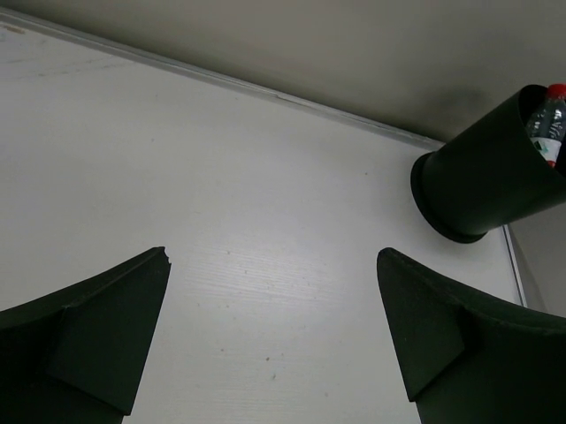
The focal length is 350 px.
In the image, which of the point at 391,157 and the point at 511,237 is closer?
the point at 391,157

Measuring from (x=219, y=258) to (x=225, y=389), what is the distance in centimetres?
18.9

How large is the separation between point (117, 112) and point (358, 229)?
0.477 meters

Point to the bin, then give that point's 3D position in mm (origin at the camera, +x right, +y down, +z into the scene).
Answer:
(482, 177), at (359, -73, 626)

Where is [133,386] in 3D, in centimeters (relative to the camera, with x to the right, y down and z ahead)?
(-5.2, 5.8, 11.6)

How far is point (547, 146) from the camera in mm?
603

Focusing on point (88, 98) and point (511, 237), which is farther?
point (511, 237)

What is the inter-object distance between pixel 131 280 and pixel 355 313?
0.535 metres

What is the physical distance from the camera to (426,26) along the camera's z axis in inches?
24.50

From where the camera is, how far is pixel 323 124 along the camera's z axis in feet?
2.430

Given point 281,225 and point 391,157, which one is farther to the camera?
point 391,157

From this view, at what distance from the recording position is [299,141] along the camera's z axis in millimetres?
698

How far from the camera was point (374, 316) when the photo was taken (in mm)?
611

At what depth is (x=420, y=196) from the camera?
2.462 feet

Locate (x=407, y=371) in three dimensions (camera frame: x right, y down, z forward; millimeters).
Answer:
(41, 52, 115)

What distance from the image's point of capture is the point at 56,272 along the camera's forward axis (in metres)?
0.458

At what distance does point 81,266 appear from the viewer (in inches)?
18.57

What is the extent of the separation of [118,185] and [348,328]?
1.430 ft
